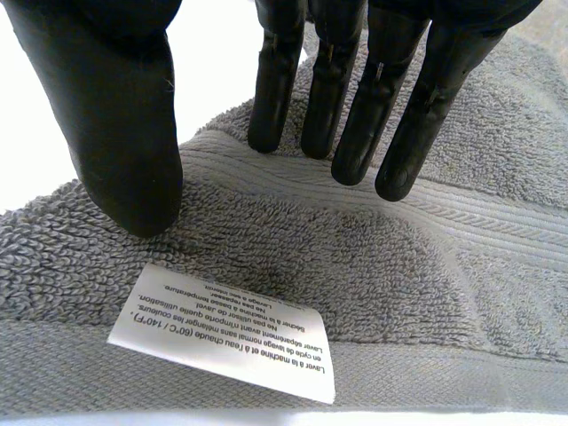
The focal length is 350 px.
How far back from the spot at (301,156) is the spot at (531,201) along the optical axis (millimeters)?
37
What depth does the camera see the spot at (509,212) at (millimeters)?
189
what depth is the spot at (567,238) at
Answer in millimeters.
193
